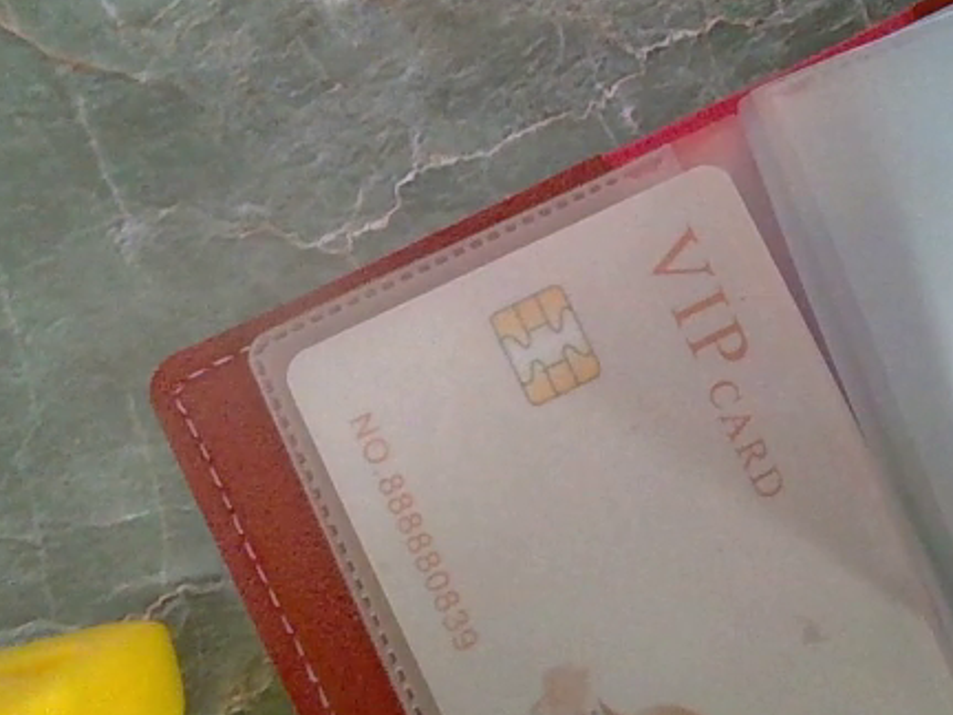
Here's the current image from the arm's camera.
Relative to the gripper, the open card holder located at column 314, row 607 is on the left.
